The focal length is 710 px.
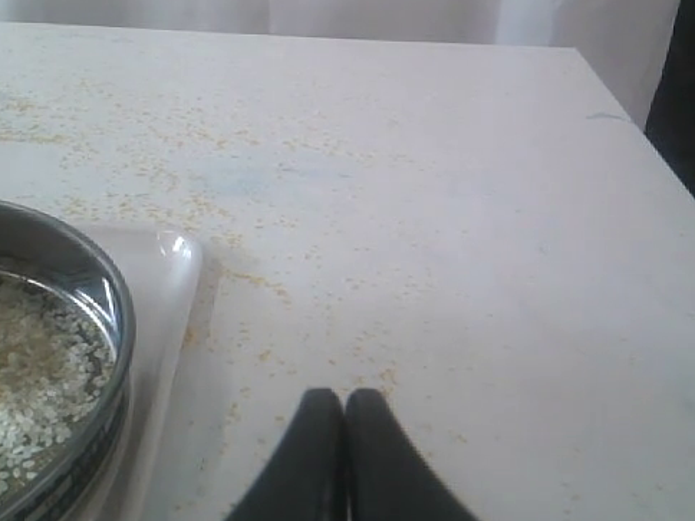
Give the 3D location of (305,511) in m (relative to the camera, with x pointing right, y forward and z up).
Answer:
(-0.005, 0.080, -0.028)

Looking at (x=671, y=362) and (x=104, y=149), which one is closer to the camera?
(x=671, y=362)

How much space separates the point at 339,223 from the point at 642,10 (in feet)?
1.512

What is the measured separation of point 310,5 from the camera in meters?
0.715

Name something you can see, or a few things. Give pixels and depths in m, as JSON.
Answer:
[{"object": "tray", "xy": [167, 315], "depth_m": 0.358}]

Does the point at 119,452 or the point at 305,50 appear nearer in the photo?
the point at 119,452

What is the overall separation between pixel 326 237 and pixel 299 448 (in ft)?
1.094

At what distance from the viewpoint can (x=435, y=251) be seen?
42.0cm

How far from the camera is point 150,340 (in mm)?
344

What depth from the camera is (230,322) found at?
36.3 centimetres

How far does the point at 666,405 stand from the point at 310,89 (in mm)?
381

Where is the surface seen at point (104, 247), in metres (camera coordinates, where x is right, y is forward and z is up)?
(-0.137, 0.397, 0.007)

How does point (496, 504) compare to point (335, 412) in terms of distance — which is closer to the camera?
point (335, 412)

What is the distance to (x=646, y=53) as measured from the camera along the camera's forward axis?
731 millimetres

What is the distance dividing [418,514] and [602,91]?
604 mm

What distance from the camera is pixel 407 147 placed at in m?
0.523

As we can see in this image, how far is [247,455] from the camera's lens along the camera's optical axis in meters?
0.299

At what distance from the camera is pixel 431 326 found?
0.368 meters
